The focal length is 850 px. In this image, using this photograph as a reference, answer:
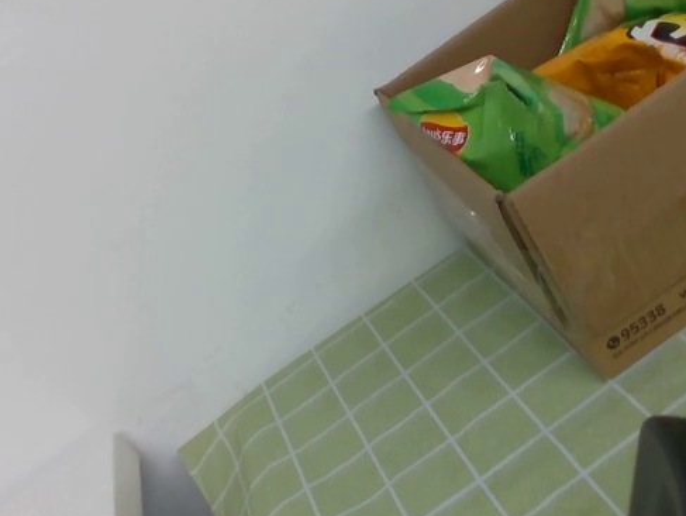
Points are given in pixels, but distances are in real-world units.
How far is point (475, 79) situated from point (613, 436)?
217 millimetres

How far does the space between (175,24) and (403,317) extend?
0.274 meters

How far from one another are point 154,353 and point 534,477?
0.319m

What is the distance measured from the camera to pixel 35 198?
0.586 m

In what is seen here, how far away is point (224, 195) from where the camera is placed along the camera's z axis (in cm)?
62.4

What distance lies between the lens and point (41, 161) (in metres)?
0.575

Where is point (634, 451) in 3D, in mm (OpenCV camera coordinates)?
(161, 107, 468)

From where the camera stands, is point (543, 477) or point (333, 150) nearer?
point (543, 477)

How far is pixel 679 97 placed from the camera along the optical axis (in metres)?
0.426

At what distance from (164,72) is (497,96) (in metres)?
0.232

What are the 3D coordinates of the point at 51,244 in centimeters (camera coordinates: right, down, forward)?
(-20.4, -0.9, 60.5)

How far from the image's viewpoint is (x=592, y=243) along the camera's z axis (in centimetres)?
45.3

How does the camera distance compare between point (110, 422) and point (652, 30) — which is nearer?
point (652, 30)

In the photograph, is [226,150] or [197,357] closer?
[226,150]

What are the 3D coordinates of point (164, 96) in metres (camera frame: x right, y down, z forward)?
(-0.120, -0.108, 0.577)

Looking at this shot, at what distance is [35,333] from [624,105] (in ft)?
1.441

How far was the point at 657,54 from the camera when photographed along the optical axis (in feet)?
1.631

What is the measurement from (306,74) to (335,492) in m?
0.287

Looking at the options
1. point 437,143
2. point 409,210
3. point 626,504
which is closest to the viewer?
point 626,504

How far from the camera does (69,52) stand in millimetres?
548

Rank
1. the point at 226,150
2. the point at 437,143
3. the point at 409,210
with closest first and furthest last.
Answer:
the point at 437,143 → the point at 226,150 → the point at 409,210

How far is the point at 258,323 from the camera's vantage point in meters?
0.684

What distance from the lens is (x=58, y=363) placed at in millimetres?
650
